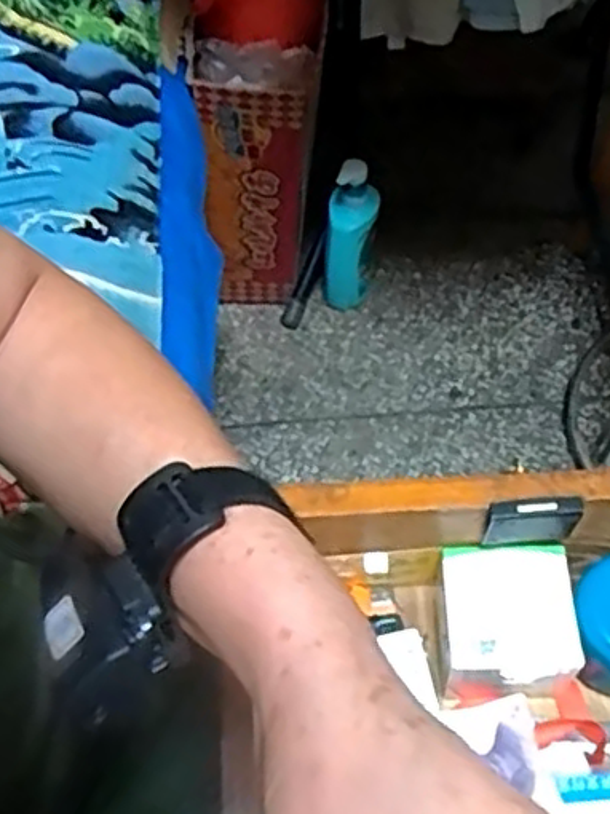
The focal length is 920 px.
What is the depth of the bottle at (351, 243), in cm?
127.3
